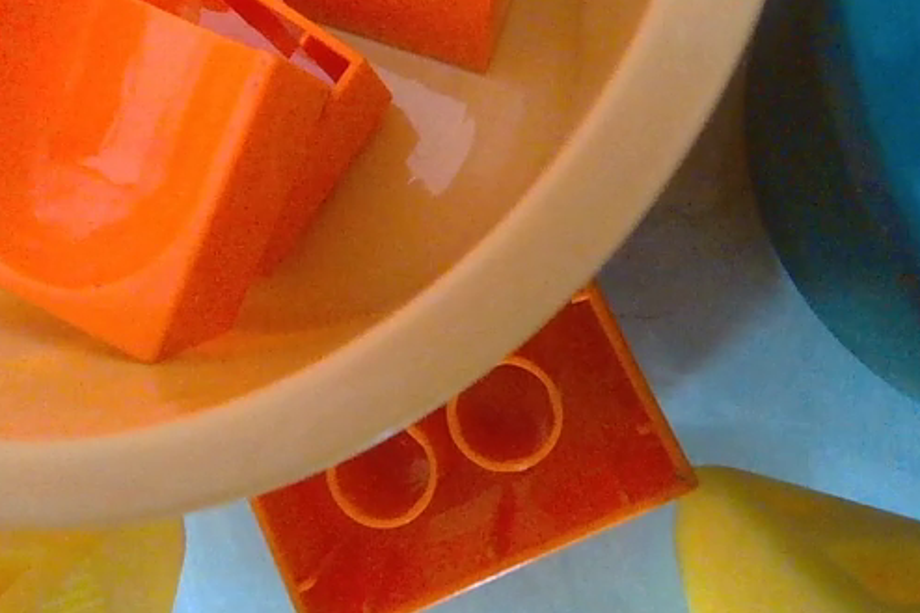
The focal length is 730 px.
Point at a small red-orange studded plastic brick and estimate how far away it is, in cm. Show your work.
Location: (557, 448)
Edges: (281, 574), (645, 386)
Span in pixels = √((645 − 281)² + (574 − 386)²) = 410 px
Physical span ≈ 4.5 cm
Distance from the camera = focal length × physical span ÷ span in pixels = 730 × 4.5 ÷ 410 = 8.0 cm
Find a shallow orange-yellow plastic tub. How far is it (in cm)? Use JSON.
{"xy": [500, 183], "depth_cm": 10.4}
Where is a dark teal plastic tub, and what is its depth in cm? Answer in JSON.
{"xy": [883, 66], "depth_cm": 4.3}
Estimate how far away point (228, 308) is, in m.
0.081
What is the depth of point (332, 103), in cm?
8.6
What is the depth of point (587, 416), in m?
0.084
